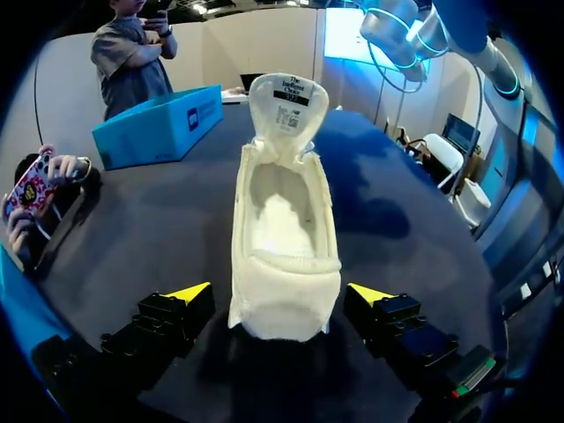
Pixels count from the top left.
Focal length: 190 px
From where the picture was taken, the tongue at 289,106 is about 15.8 cm away.
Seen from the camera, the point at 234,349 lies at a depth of 13.2 cm.
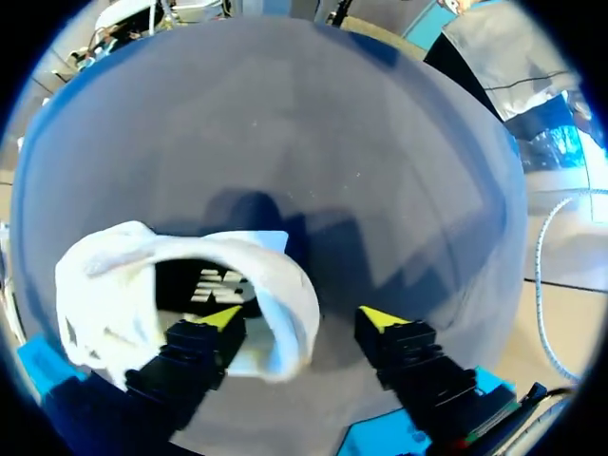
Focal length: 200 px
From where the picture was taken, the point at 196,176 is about 16.8 cm away.
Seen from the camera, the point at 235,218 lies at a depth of 17.5 cm.
